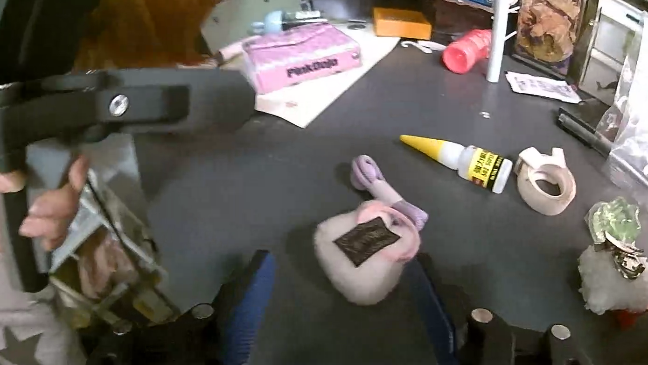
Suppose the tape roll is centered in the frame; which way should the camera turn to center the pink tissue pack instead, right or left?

Left.

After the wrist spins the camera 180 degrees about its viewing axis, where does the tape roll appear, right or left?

Left.

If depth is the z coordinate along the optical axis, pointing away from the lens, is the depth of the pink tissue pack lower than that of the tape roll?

No.

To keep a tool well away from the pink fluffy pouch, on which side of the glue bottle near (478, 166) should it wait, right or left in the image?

Right.

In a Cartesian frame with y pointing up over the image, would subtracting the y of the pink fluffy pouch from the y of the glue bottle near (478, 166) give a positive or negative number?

Positive.

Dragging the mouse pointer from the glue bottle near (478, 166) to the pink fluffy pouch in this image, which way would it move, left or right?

Left.

